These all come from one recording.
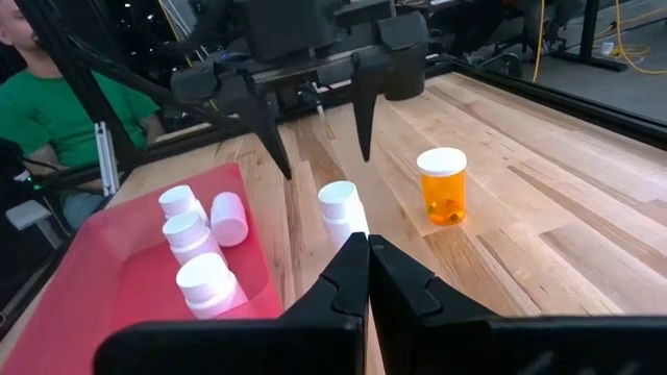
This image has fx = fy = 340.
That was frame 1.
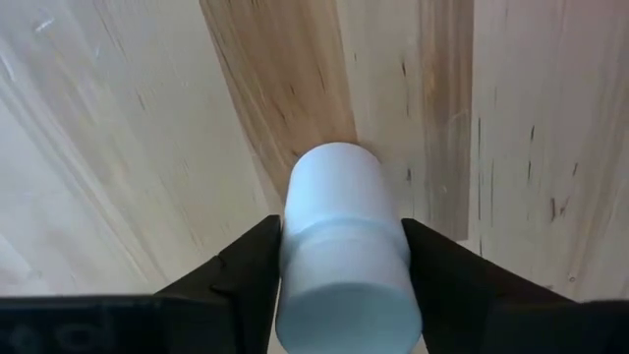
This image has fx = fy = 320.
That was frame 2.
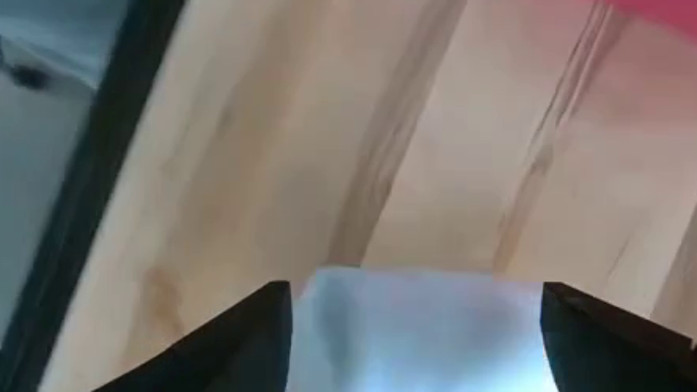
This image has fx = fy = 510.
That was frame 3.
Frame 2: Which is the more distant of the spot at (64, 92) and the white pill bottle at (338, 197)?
The spot at (64, 92) is further.
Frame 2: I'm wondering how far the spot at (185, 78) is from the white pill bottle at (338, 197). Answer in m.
Estimated: 0.075 m.
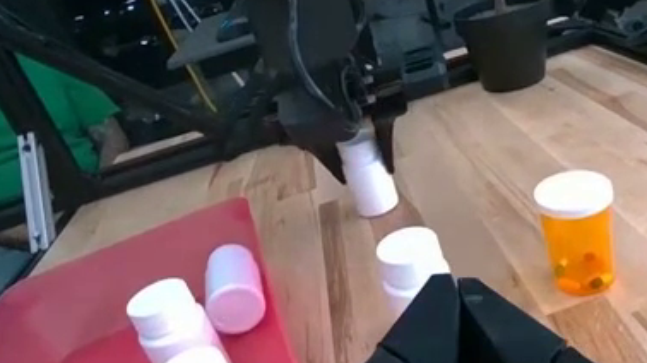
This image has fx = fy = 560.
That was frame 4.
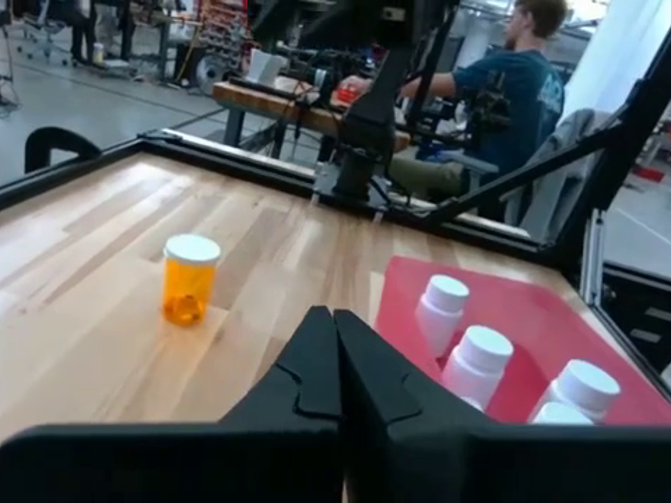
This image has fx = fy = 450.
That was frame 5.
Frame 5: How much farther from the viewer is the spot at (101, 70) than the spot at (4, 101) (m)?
Just about 1.455 m.
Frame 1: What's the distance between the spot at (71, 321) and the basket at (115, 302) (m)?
Close to 0.058 m.
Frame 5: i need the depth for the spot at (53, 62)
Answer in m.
It's 4.879 m away.
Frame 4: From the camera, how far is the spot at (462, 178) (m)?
Around 0.506 m.
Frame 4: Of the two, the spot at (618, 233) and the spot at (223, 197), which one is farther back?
The spot at (223, 197), by depth.
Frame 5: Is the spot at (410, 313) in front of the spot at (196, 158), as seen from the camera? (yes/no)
yes
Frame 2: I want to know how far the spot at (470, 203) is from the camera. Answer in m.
I'd estimate 0.144 m.
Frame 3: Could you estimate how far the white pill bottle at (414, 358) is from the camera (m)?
Somewhere near 0.125 m.
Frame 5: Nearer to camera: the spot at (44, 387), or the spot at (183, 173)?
The spot at (44, 387), by the look of it.
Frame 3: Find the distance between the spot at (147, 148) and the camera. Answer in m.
Around 0.184 m.
